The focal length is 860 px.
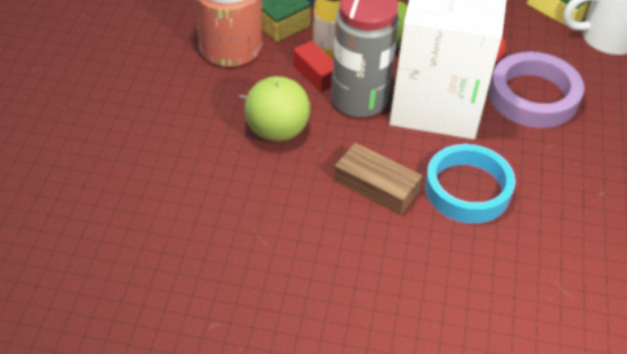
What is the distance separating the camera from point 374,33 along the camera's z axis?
928 millimetres

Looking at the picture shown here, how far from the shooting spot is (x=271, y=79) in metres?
0.966

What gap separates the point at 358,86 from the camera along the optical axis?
981mm

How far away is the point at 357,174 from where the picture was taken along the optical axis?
931 mm

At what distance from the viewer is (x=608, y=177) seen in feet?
3.200

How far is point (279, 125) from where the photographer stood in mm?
951

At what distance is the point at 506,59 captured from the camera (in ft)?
3.491

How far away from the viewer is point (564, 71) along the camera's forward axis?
1052 millimetres

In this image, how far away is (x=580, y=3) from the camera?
1.119m
